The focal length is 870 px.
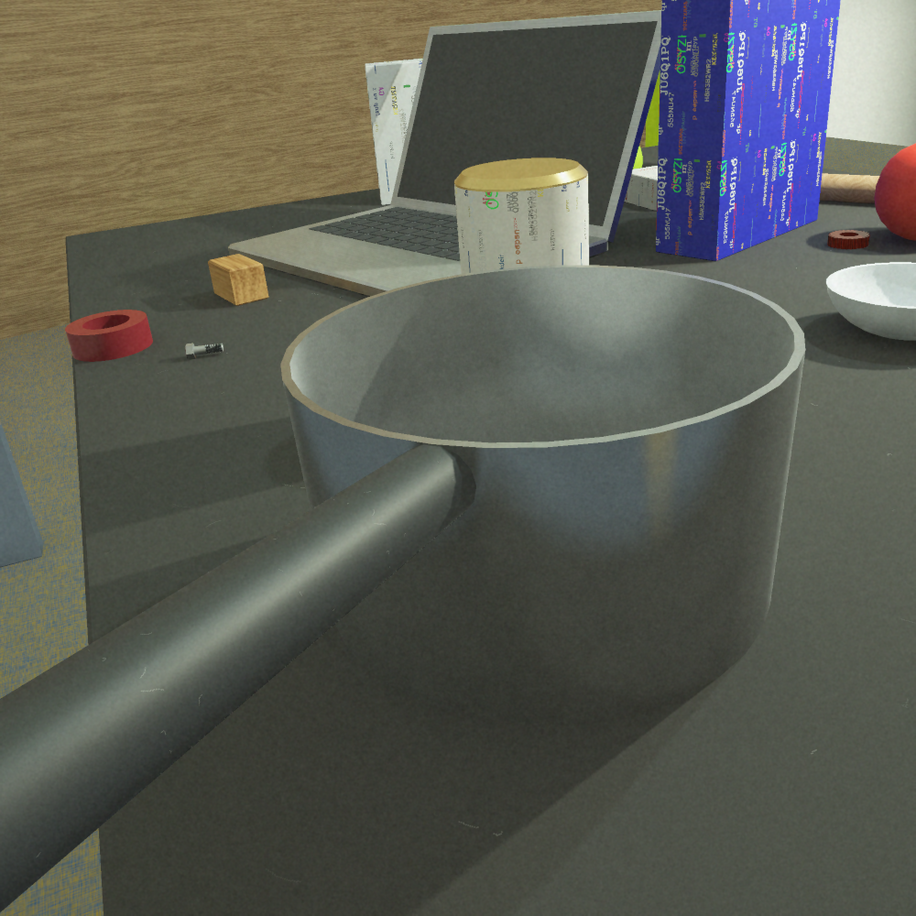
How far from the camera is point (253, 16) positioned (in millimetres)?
3569

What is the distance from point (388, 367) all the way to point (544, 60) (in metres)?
0.555

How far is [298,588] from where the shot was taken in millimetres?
155

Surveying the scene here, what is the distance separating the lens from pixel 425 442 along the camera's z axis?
22.5cm

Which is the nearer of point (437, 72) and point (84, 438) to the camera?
point (84, 438)

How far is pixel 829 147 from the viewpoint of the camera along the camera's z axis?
576.0 cm

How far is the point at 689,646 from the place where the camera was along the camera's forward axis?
0.853ft

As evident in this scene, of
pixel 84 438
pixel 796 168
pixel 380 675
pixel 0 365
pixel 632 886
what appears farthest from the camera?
pixel 0 365

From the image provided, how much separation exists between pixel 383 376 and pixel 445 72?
0.643 metres

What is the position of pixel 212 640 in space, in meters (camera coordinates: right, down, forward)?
(-0.038, 0.028, 0.135)

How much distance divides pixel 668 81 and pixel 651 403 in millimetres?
404

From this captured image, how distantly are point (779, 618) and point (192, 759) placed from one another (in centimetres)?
19.7

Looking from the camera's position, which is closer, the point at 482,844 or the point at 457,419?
the point at 482,844

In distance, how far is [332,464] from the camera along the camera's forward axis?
0.254 meters

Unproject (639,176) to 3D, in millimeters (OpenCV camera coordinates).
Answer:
(184, -285, 881)

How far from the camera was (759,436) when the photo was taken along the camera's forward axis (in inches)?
9.51

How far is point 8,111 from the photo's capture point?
3.178m

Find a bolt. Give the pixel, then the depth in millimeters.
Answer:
(201, 350), 583 millimeters
